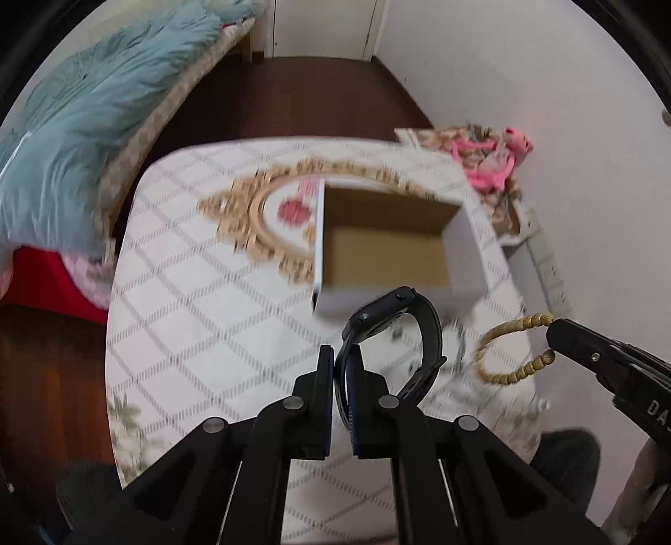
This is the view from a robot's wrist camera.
Can you see whether point (548,274) or point (360,219) is farther from the camera? Answer: point (548,274)
How far off is point (479,101) from point (493,112)? Measure in metres. Answer: 0.105
Can you estimate how far point (212,369) is from point (360,219)? Measure in metres. Answer: 0.242
How far off is point (493,112) from whoever took this picture? Measure in metres. Answer: 0.680
Point (549,237) and point (212,369): which is further from the camera? Answer: point (549,237)
What's the depth of point (479,101) in this frame? Measure in metres. Answer: 0.730
So is point (163,401) further from the camera than 0.1 meters, would you say? Answer: Yep.
